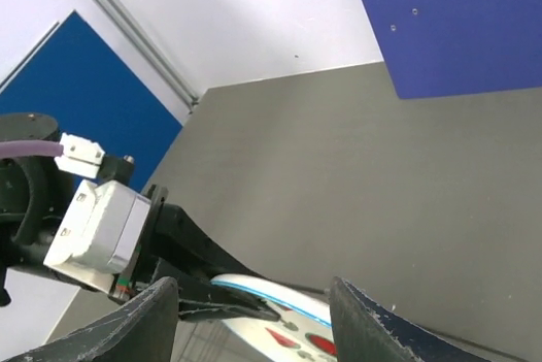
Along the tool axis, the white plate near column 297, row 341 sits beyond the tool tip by 6.2 cm.
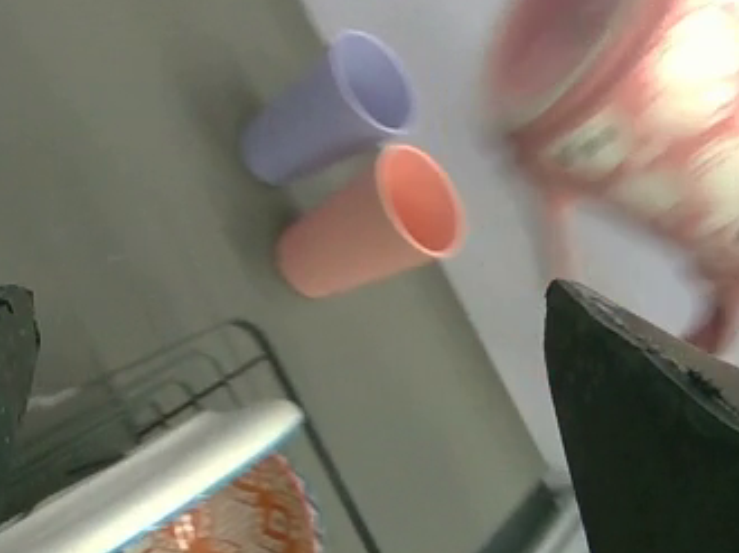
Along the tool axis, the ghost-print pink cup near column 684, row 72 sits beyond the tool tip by 7.5 cm.
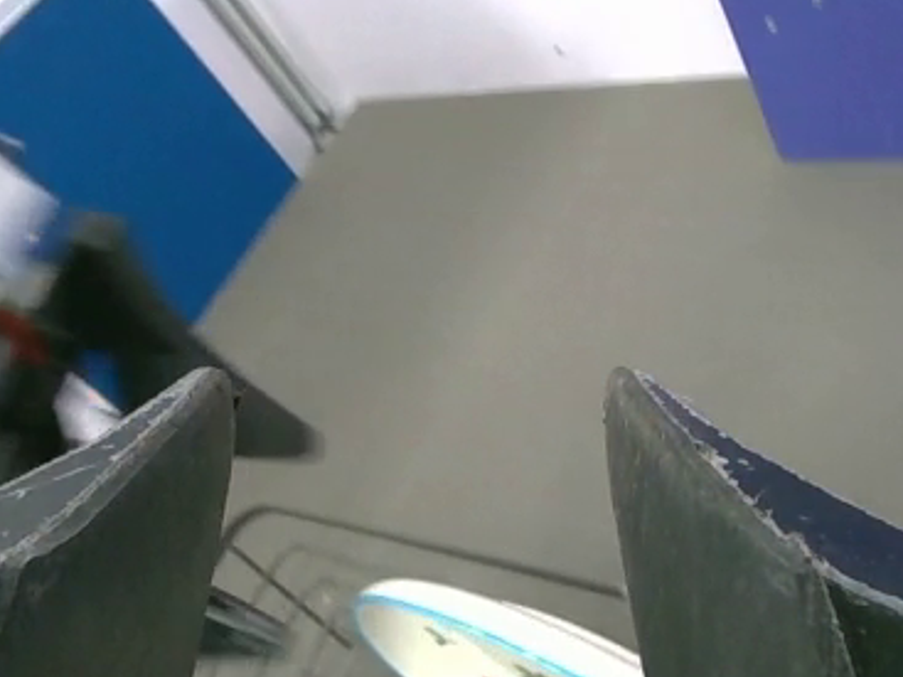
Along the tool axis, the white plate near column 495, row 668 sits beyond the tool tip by 3.9 cm.
